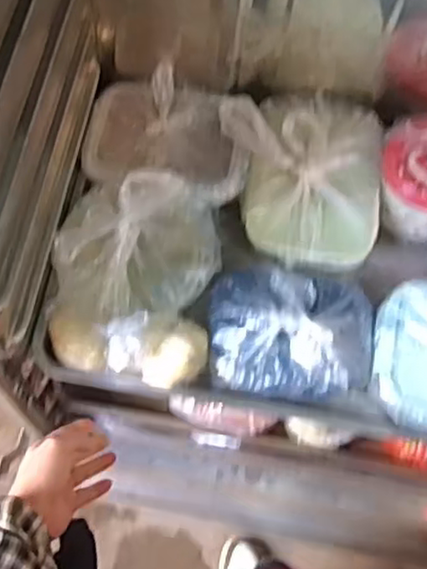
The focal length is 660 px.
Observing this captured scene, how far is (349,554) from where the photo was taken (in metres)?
1.288

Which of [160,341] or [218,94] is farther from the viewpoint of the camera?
[218,94]

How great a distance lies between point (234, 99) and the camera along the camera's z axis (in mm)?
793

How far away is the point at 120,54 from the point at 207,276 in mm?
302

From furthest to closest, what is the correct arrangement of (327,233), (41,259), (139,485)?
(139,485) → (327,233) → (41,259)

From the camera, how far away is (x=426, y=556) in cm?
125.0

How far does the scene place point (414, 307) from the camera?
72.9 cm

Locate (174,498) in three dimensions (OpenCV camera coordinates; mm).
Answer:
(-63, 322, 1026)

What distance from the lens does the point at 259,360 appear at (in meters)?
0.692

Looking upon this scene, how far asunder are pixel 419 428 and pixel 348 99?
379mm

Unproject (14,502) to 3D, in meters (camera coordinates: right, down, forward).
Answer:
(-0.152, 0.165, 0.500)

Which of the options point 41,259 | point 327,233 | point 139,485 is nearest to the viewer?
point 41,259

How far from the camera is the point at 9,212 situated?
1.866ft

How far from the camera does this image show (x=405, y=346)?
0.711m

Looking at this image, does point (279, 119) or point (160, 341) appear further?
point (279, 119)

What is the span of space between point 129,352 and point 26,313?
110 millimetres

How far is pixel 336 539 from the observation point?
1.292 meters

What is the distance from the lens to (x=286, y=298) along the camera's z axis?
0.702m

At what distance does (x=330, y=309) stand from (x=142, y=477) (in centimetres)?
46.9

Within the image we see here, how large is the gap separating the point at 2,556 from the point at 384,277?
1.789 feet

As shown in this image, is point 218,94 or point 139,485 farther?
point 139,485

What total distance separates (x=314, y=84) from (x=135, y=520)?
853 mm

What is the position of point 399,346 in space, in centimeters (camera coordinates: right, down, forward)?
(18.6, 6.2, 71.2)
